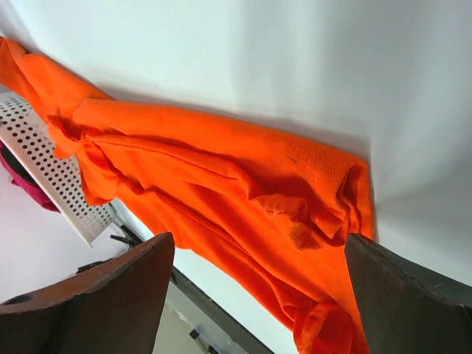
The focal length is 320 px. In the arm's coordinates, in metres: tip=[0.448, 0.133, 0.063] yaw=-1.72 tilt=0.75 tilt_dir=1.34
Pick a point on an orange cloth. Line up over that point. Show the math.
Orange cloth: pixel (267, 202)
Spot straight below the gripper: (310, 191)
Offset right in the picture ≈ -0.021 m
Offset up in the picture ≈ -0.015 m
Picture right, in the arm's axes = (cos(yaw), sin(yaw)) = (cos(-1.72), sin(-1.72)) = (-0.149, -0.989)
Picture up, in the arm's axes = (-sin(yaw), cos(yaw)) = (0.989, -0.149)
Move = offset right × picture right + offset up × picture up = -0.021 × (-0.149, -0.989) + (-0.015) × (0.989, -0.149) = (-0.012, 0.023) m
New position = tip + move = (0.448, 0.133) + (-0.012, 0.023) = (0.436, 0.156) m
Distance to move = √((-0.012)² + 0.023²) = 0.026 m
Lined up already (within 0.02 m)? 0.026 ≥ 0.02, so no
